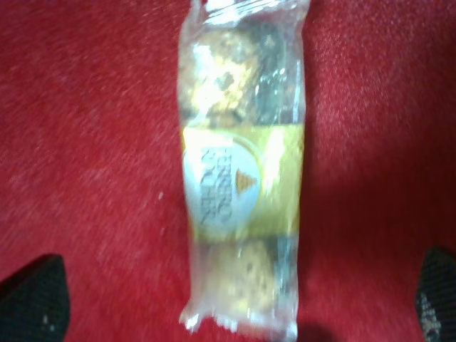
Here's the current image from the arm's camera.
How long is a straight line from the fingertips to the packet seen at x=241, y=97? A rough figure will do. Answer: About 7 centimeters straight-line.
